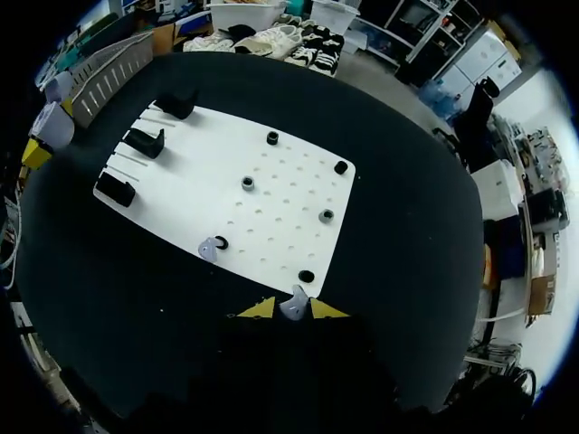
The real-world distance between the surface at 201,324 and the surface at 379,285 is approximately 19.1 centimetres.
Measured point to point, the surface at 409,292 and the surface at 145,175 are 34.1 centimetres apart.
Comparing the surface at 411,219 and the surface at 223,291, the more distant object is the surface at 411,219.
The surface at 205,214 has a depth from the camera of 16.4 centimetres.
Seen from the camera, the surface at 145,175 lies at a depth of 15.7 centimetres.
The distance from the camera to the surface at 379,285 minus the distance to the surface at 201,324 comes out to 4.4 centimetres.
